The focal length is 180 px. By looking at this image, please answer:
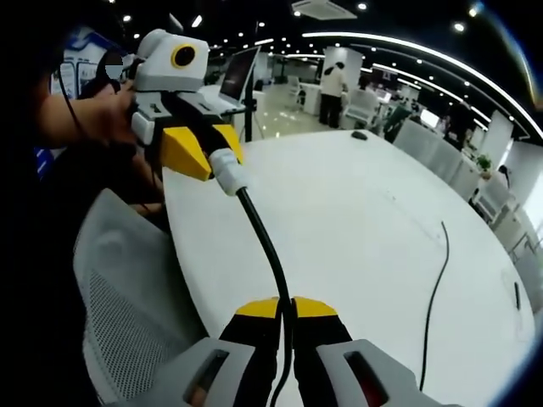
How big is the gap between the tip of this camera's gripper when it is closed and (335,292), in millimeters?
196

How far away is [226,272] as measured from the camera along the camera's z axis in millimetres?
290

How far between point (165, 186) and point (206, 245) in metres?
0.261

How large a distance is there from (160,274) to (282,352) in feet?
0.799

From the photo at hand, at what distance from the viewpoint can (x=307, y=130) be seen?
3.042m

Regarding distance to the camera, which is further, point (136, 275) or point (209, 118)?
point (136, 275)

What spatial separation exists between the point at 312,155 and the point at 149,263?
596 mm

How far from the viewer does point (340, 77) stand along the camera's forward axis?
2.472 meters

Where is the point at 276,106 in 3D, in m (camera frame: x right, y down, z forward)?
(-0.084, -2.720, 4.112)

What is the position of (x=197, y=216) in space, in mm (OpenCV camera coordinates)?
(-184, 13, 373)

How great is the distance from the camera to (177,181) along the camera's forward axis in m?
0.458

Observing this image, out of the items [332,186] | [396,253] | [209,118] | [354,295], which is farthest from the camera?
[332,186]

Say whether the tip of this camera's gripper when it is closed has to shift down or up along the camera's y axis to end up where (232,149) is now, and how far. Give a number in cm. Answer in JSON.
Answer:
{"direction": "up", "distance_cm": 10.8}

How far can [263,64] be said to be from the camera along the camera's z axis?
4225 mm

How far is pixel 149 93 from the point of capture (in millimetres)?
112

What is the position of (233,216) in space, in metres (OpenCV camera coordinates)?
(-0.100, 0.013, 0.385)

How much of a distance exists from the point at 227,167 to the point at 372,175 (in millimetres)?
613

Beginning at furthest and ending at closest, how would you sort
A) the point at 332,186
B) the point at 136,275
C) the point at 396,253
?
1. the point at 332,186
2. the point at 396,253
3. the point at 136,275

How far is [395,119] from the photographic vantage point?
6.280 ft

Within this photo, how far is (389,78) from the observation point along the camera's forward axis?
2.187 meters

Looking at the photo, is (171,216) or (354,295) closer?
(354,295)

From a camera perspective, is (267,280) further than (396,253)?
No

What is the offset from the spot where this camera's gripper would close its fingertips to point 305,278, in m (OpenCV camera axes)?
(0.042, 0.056, 0.171)

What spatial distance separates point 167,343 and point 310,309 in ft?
0.814

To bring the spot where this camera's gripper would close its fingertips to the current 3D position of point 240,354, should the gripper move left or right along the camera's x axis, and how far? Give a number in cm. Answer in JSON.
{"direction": "left", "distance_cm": 1.8}

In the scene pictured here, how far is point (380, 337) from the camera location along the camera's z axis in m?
0.212

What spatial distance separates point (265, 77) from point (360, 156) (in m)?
5.559
